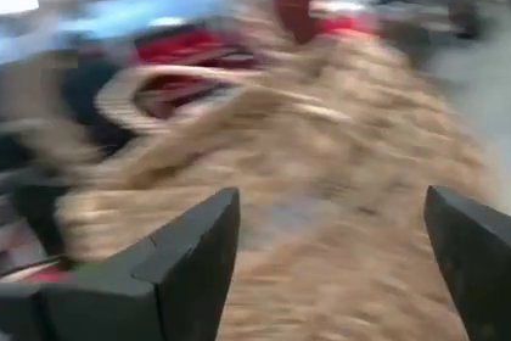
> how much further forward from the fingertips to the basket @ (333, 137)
about 78 mm
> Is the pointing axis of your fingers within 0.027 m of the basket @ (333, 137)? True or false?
true
